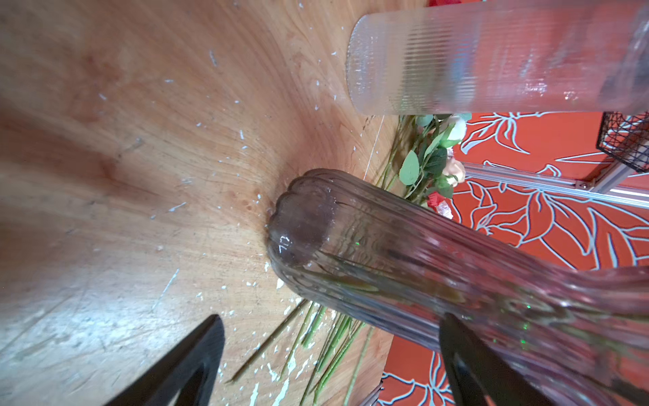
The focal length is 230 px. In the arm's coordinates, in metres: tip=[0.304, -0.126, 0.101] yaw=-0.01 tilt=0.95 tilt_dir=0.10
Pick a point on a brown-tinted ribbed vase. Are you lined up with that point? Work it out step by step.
Brown-tinted ribbed vase: pixel (366, 252)
Where the gripper would land if it went straight down: (210, 249)
Offset right in the image ≈ 0.056 m
Offset up in the image ≈ -0.001 m
Image right, in the arm's axes = (cos(yaw), sin(yaw)) = (cos(-0.01), sin(-0.01)) = (1.000, -0.010)
Image up, in the arm's axes = (-sin(yaw), cos(yaw)) = (0.010, 1.000)
Move = offset right × image right + offset up × image up = 0.056 × (1.000, -0.010) + (-0.001) × (0.010, 1.000) = (0.056, -0.002) m
Goal = tip + move = (0.304, -0.126) + (0.056, -0.002) = (0.360, -0.128) m
Distance to move = √(0.056² + (-0.002)²) = 0.056 m
Lined up (within 0.02 m)? 0.056 ≥ 0.02, so no
